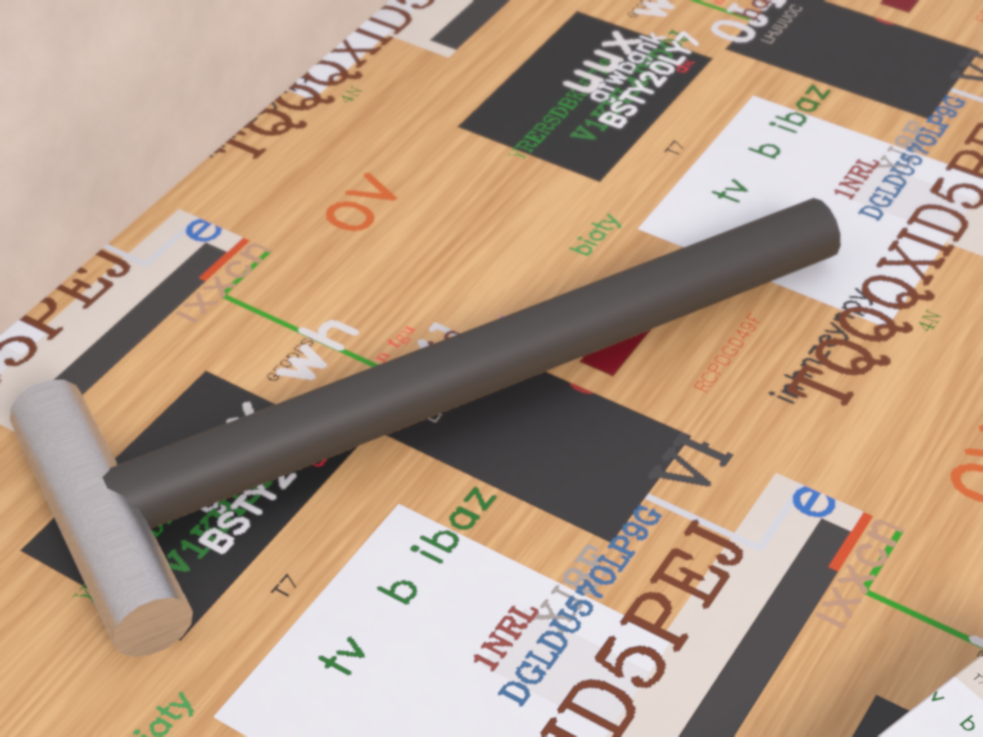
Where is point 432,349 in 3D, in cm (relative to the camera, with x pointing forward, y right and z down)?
(64.3, -2.1, -0.7)

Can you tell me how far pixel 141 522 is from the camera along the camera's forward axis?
0.595 m

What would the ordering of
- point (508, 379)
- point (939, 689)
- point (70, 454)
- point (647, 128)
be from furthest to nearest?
point (647, 128), point (508, 379), point (70, 454), point (939, 689)

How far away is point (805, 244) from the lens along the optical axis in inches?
27.03

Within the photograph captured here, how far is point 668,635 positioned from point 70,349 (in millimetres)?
258

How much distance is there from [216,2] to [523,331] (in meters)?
0.198

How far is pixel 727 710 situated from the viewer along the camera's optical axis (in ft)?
1.851

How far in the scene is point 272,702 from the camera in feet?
1.869

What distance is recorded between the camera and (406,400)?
633 mm

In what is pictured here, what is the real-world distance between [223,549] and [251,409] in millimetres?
65

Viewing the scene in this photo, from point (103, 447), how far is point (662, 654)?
20.5 cm

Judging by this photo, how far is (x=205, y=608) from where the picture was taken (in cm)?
59.6

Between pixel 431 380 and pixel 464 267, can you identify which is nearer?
pixel 431 380

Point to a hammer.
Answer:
[358,412]

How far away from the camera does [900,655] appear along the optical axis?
0.577m

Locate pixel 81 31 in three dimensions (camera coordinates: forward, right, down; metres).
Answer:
(0.661, -0.152, -0.125)

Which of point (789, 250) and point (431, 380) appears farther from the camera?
point (789, 250)

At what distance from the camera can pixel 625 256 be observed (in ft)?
2.338
